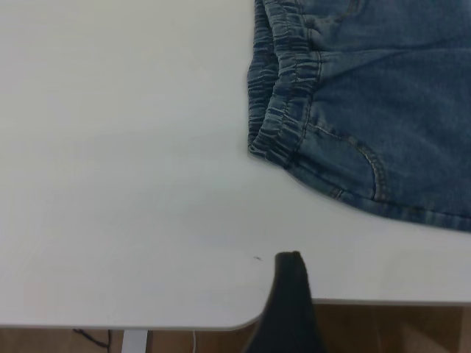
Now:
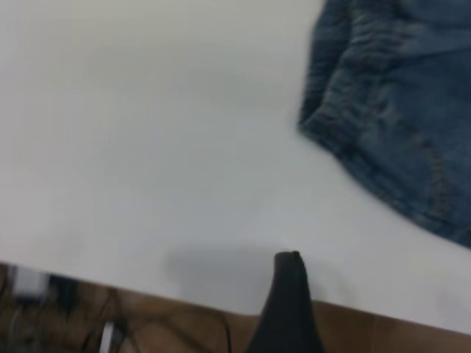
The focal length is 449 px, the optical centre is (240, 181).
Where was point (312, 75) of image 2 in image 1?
[253, 107]
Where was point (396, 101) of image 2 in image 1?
[325, 113]
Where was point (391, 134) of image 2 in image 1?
[327, 139]
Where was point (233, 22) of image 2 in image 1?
[183, 81]
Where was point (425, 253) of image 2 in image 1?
[380, 235]
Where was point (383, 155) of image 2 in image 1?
[325, 157]
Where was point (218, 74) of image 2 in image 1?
[175, 120]
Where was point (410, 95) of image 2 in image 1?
[336, 107]
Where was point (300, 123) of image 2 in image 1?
[250, 146]
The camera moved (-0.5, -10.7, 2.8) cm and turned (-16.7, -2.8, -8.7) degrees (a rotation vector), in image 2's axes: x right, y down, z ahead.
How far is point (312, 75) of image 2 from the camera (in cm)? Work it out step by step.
Match in image 1: (253, 107)
Lens distortion: small
Without the rotation = (253, 107) rotated by (16.7, 2.8, 8.7) degrees = (300, -34)
Parallax in y = -34 - 75 = -109 px
Pixels from centre = -34 - 181 = -215 px
Depth = (focal length * move down - pixels from centre * move ahead) / parallax = (449 * (-10.7) - (-215) * 2.8) / (-109) = (-4804.3 - (-602)) / (-109) = -4202.3 / (-109) = 38.6 cm
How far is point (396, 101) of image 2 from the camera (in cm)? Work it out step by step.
Match in image 1: (325, 113)
Lens distortion: small
Without the rotation = (325, 113) rotated by (16.7, 2.8, 8.7) degrees = (378, -15)
Parallax in y = -15 - 101 = -116 px
Pixels from centre = -15 - 181 = -196 px
Depth = (focal length * move down - pixels from centre * move ahead) / parallax = (449 * (-10.7) - (-196) * 2.8) / (-116) = (-4804.3 - (-548.8)) / (-116) = -4255.5 / (-116) = 36.7 cm
